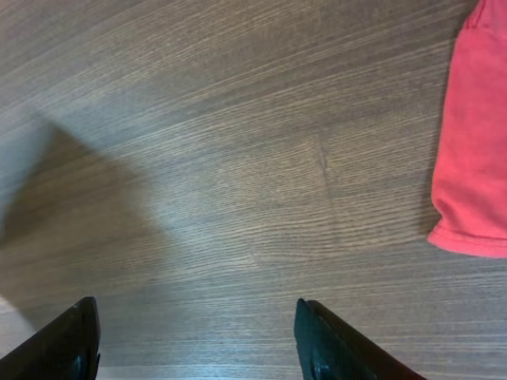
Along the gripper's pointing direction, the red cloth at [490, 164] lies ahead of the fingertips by 15.6 cm.
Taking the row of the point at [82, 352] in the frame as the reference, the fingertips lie above it.
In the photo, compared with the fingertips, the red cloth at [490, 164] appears higher.
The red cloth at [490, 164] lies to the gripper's right.
